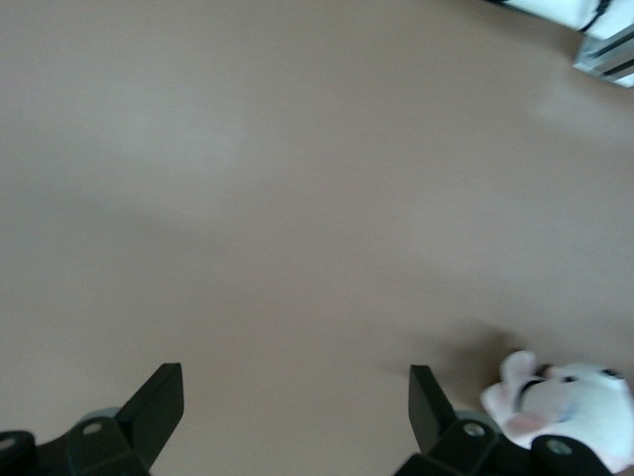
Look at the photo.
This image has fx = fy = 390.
Needed: the hand-frame displacement taking the fingertips to the toy seen at <581, 402>. No need to be exact.
Answer: Right 27 centimetres, down 12 centimetres, forward 21 centimetres.
